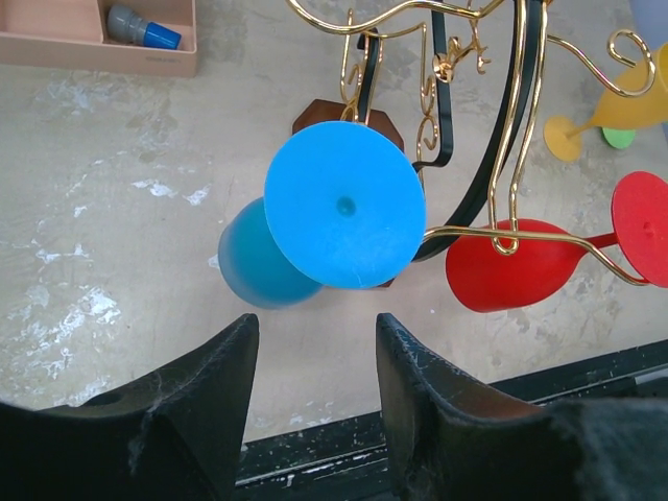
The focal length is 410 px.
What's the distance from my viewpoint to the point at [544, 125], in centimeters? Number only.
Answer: 60.3
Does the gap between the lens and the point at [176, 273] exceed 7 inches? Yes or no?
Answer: yes
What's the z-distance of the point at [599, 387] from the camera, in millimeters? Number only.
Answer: 554
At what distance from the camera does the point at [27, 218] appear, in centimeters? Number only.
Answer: 36.2
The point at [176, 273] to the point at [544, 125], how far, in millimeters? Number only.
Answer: 552
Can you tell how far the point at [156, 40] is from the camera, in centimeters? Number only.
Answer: 40.1
